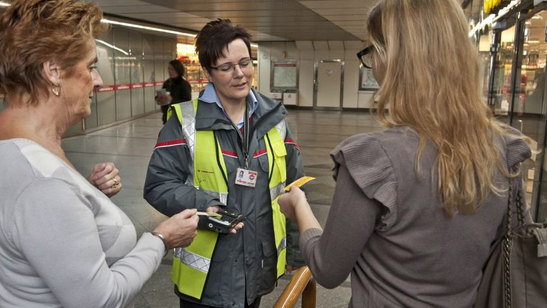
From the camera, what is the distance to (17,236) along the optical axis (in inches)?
40.4

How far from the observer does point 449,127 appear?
1061mm

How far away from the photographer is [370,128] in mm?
13220

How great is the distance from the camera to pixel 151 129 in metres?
12.6

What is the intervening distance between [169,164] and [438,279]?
1.21 metres

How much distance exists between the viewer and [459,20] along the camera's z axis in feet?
3.52

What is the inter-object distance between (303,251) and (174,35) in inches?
622

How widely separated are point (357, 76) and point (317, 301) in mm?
16727

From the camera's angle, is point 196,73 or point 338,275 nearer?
point 338,275

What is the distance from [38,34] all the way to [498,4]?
20.0 feet

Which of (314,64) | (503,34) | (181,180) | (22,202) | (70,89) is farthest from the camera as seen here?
(314,64)

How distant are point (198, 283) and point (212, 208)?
1.10 ft

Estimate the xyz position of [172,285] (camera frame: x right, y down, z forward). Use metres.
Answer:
(-0.78, 1.02, 3.54)

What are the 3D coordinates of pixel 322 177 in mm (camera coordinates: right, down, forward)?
(754, 360, 7045)

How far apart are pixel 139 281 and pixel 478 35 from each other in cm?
870

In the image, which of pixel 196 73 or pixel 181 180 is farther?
pixel 196 73

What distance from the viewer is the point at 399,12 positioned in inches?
42.5

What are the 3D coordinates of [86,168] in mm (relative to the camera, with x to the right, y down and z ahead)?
(-2987, 228, 7339)

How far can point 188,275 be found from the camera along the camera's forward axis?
1.92 m

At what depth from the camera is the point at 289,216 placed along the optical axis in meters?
1.43

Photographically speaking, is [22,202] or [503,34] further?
[503,34]

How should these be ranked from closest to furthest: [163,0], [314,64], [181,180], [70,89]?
[70,89] < [181,180] < [163,0] < [314,64]

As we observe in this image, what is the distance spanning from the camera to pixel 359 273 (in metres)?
1.17
